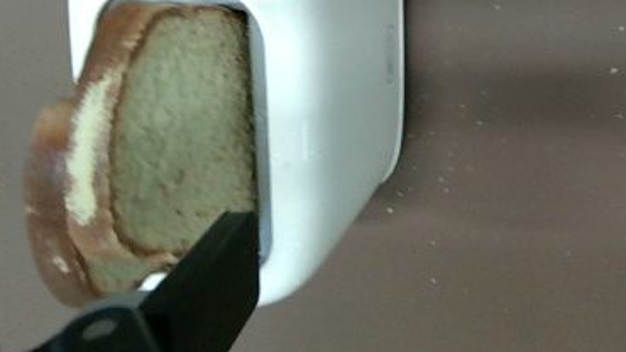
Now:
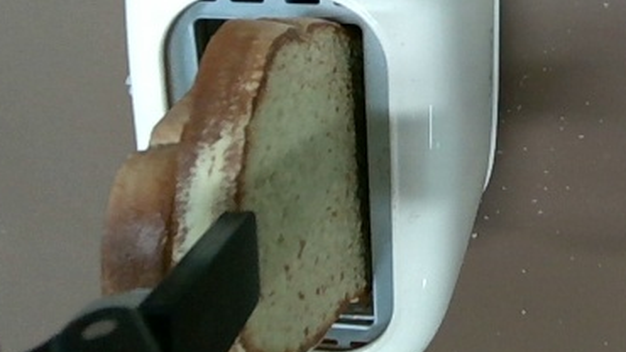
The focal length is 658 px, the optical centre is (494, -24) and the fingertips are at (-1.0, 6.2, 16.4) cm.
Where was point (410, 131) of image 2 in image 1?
[285, 97]
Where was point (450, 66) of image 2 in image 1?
[322, 47]
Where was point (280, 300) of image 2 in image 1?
[154, 208]
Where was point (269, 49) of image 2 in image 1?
[150, 19]
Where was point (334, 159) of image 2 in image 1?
[221, 116]
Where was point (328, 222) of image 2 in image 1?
[213, 163]
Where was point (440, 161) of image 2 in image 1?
[314, 126]
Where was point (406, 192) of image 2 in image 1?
[282, 146]
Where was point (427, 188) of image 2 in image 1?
[299, 144]
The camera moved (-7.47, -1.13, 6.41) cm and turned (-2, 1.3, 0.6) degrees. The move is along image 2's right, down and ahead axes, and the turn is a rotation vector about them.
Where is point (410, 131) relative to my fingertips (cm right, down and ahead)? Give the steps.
Match in image 1: (285, 97)
Lens distortion: small
Without the rotation = (285, 97) rotated by (2, -1.3, -0.6) degrees = (271, 76)
Parallax in x = 271 - 410 = -139 px
Pixels from centre = 271 - 494 = -223 px
Depth = (focal length * move right - pixels from centre * move ahead) / parallax = (658 * (-7.47) - (-223) * 6.41) / (-139) = (-4915.26 - (-1429.43)) / (-139) = -3485.83 / (-139) = 25.1 cm
Right of the camera = (x - centre x) * depth / focal length = (410 - 494) * 25.1 / 658 = -3.2 cm
Down from the camera = (y - centre y) * depth / focal length = (131 - (-24)) * 25.1 / 658 = 5.9 cm
Offset = (right, down, depth) - fingertips = (-3.2, 5.9, 25.1) - (-1.0, 6.2, 16.4) = (-2.2, -0.3, 8.7) cm
Between the fingers? no
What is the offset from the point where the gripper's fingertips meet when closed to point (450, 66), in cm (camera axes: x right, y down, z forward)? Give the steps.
Match in image 1: (322, 47)
Lens distortion: small
Without the rotation = (322, 47) rotated by (2, -1.3, -0.6) degrees = (307, 26)
Parallax in x = 307 - 450 = -143 px
Pixels from centre = 307 - 494 = -187 px
Depth = (focal length * move right - pixels from centre * move ahead) / parallax = (658 * (-7.47) - (-187) * 6.41) / (-143) = (-4915.26 - (-1198.67)) / (-143) = -3716.59 / (-143) = 26.0 cm
Right of the camera = (x - centre x) * depth / focal length = (450 - 494) * 26.0 / 658 = -1.7 cm
Down from the camera = (y - centre y) * depth / focal length = (66 - (-24)) * 26.0 / 658 = 3.6 cm
Offset = (right, down, depth) - fingertips = (-1.7, 3.6, 26.0) - (-1.0, 6.2, 16.4) = (-0.7, -2.6, 9.6) cm
Between the fingers? no
